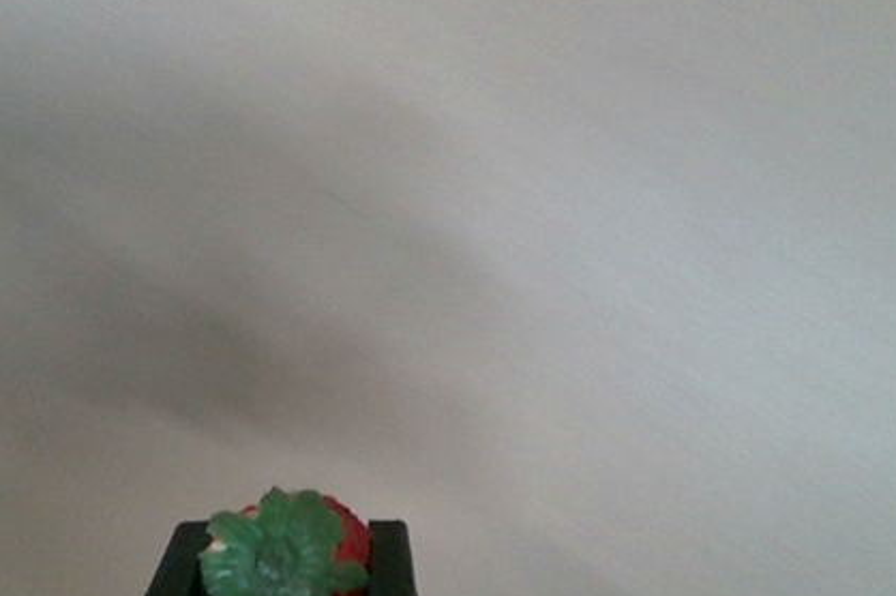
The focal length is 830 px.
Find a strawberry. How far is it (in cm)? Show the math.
Position in the image: (286, 560)
Endpoints: (203, 586), (364, 590)
Size in the image = √((364 - 203)² + (590 - 586)²) = 161 px
True size ≈ 2.6 cm
Distance = focal length × true size / size in the image = 830 × 2.6 / 161 = 13.4 cm
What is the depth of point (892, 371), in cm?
22.1
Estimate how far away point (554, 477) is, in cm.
23.1
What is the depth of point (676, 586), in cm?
23.1
